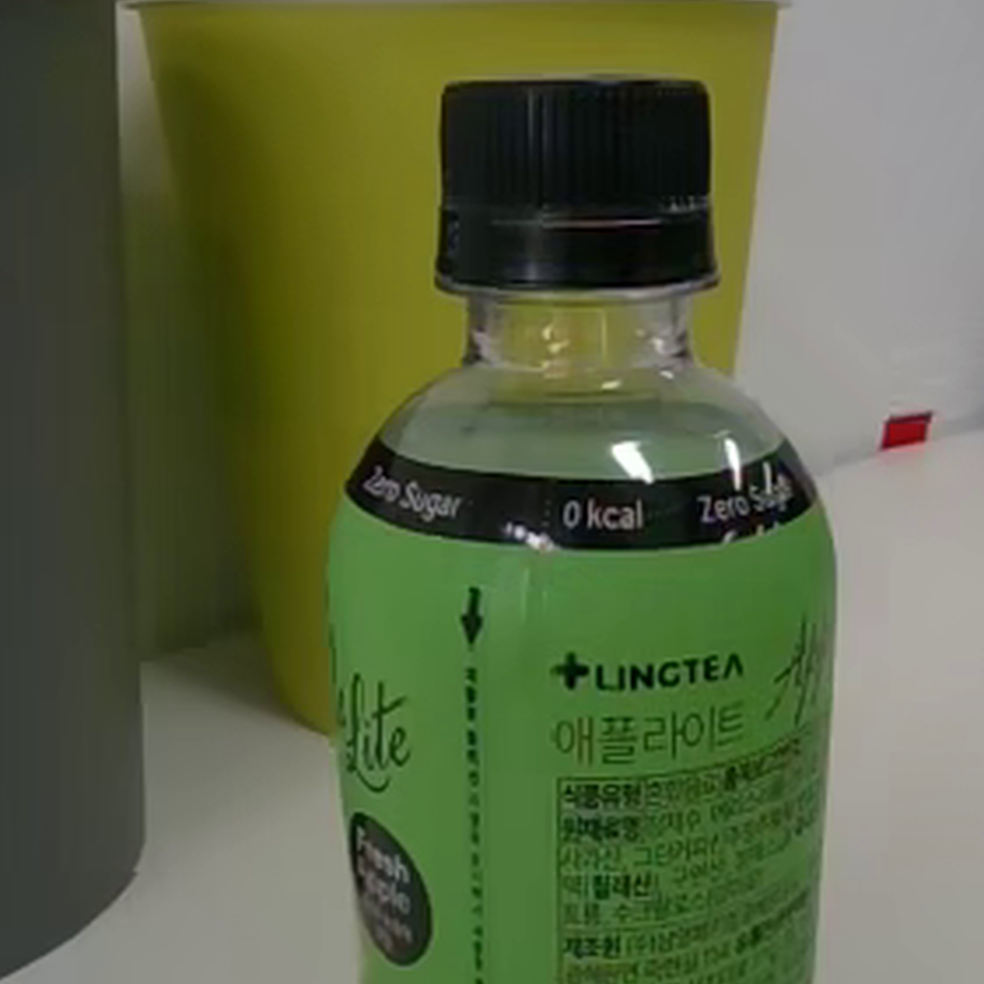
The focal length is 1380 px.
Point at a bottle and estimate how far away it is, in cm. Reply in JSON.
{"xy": [583, 642], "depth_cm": 14.4}
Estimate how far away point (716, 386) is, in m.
0.160
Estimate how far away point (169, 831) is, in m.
0.411
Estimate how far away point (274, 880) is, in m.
0.386
